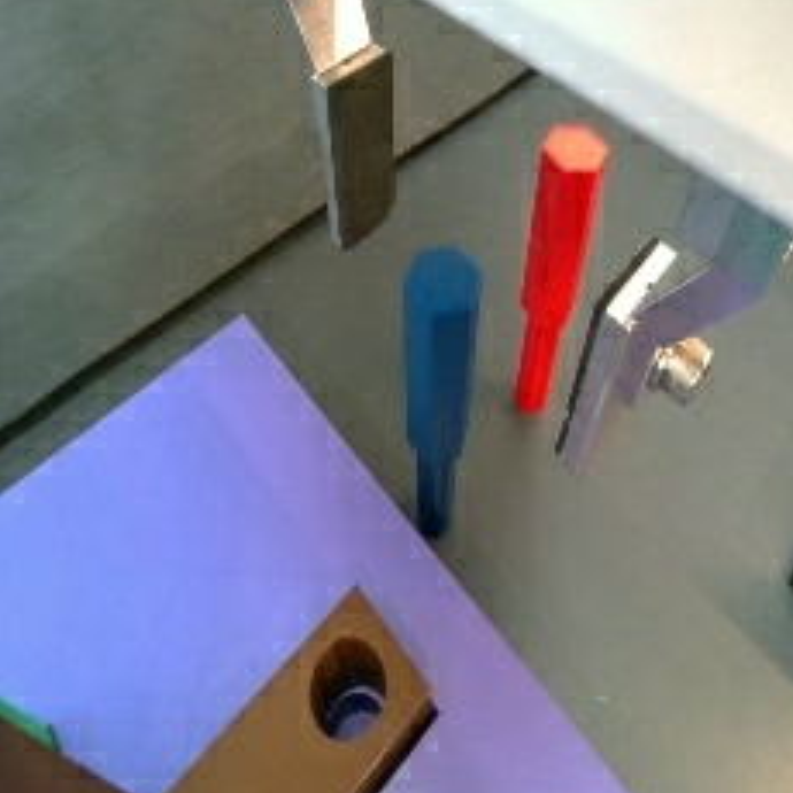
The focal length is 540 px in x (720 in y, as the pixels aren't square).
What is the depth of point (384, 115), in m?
0.160
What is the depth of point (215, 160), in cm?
28.5
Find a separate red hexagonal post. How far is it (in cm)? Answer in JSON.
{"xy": [574, 156], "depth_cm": 18.1}
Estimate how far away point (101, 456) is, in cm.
17.7
